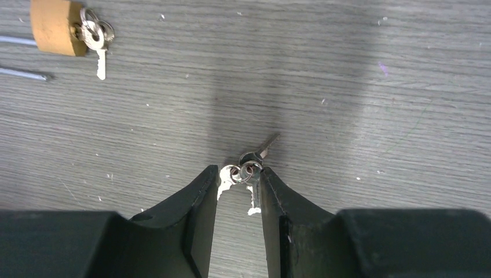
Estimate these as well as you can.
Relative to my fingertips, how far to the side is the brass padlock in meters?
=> Close to 0.102 metres to the left.
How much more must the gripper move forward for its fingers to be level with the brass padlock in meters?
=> The brass padlock: 0.063 metres.
